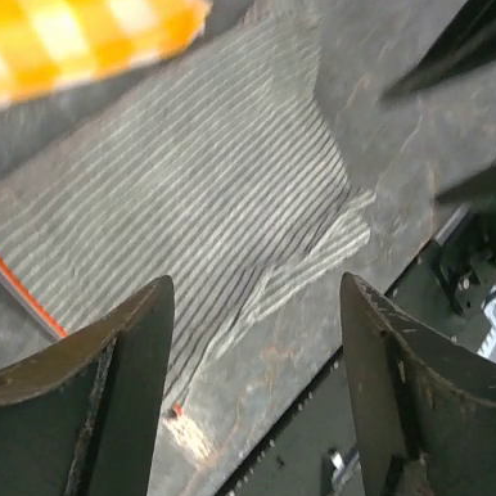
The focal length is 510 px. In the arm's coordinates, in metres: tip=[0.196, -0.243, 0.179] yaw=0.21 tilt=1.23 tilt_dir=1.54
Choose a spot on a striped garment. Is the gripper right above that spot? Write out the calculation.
Striped garment: pixel (207, 181)
Going straight down, the gripper lands at: (99, 328)
Offset right in the image ≈ 0.063 m
Offset up in the image ≈ 0.099 m
Image right, in the arm's axes = (cos(yaw), sin(yaw)) = (cos(0.21), sin(0.21)) = (0.978, 0.208)
Image up, in the arm's axes = (-sin(yaw), cos(yaw)) = (-0.208, 0.978)
Move = offset right × image right + offset up × image up = 0.063 × (0.978, 0.208) + 0.099 × (-0.208, 0.978) = (0.041, 0.110) m
Goal = tip + move = (0.196, -0.243) + (0.041, 0.110) = (0.237, -0.133) m
Distance to move = √(0.041² + 0.110²) = 0.117 m
Lined up (within 0.02 m)? 0.117 ≥ 0.02, so no
